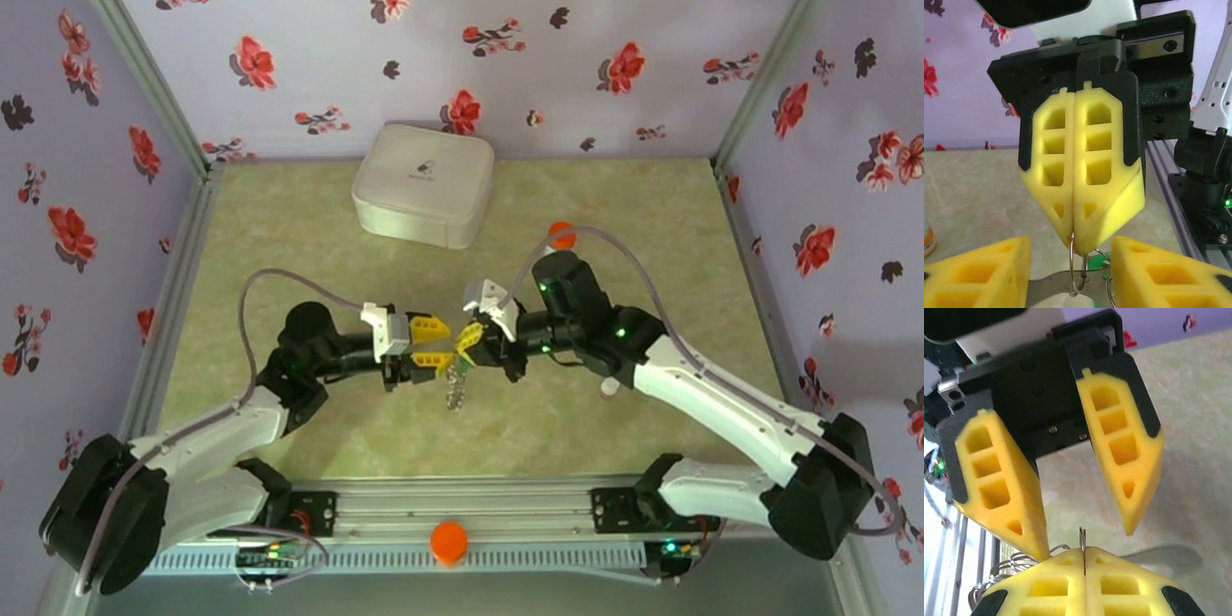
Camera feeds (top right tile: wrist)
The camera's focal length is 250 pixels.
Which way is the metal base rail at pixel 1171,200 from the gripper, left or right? right
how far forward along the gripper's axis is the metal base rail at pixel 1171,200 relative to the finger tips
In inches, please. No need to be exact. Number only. 12
